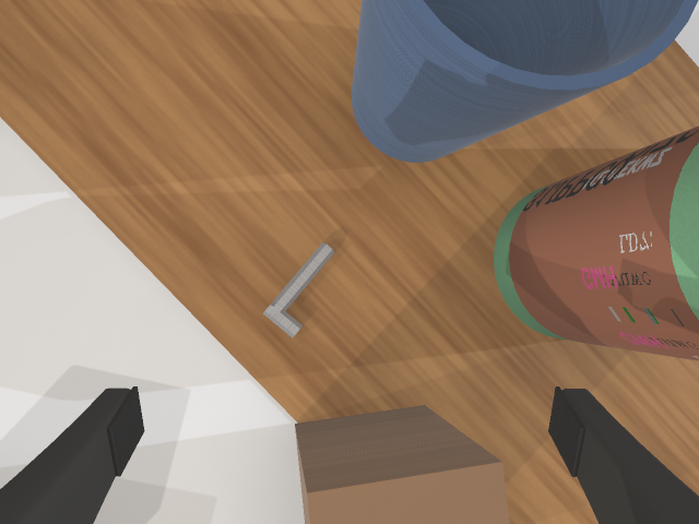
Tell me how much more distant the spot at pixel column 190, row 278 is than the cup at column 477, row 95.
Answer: About 8.3cm.
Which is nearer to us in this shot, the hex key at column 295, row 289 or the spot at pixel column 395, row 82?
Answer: The spot at pixel column 395, row 82.
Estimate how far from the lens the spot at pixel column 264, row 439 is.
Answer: About 20.9cm.
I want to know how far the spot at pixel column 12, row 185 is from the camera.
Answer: About 20.2cm.
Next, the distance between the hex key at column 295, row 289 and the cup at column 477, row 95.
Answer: About 10.8cm.
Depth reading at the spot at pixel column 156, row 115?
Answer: About 20.9cm.
